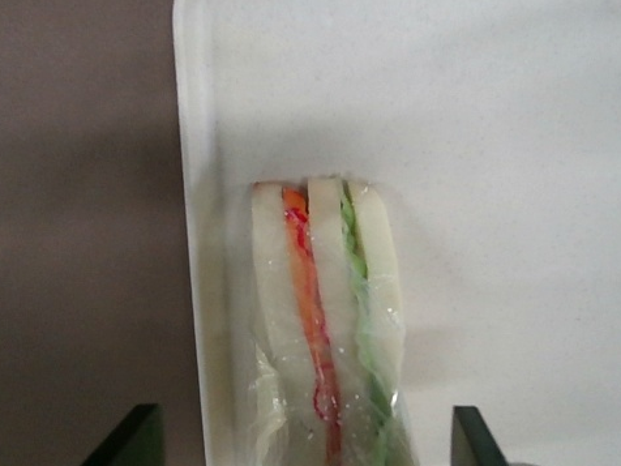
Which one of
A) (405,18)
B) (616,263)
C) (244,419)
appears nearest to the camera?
(405,18)

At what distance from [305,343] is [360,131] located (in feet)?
0.267

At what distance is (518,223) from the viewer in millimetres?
199

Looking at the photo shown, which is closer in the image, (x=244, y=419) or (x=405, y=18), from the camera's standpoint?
(x=405, y=18)

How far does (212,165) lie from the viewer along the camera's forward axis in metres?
0.193

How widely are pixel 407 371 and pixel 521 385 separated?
5.3 centimetres

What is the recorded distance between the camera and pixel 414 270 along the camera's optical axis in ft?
0.673

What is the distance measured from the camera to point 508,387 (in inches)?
8.66

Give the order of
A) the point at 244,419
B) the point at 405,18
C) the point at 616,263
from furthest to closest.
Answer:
the point at 244,419
the point at 616,263
the point at 405,18

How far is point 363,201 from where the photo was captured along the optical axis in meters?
0.194

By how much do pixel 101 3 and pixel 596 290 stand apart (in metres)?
0.222

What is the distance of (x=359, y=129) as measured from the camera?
0.190 m

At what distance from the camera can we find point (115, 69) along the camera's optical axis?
0.191 metres

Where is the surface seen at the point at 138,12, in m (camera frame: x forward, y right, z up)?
(0.184, -0.060, 0.077)

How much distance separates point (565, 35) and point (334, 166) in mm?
96

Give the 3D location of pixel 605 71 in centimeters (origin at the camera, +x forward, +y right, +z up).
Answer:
(18.1, 10.9, 6.0)

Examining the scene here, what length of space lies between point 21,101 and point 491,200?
181 mm

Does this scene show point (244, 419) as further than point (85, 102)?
Yes

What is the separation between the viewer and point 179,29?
0.177m

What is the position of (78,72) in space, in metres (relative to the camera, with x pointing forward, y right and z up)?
(0.192, -0.083, 0.058)

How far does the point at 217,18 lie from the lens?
0.178 m

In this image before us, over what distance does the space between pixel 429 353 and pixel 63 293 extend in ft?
0.517
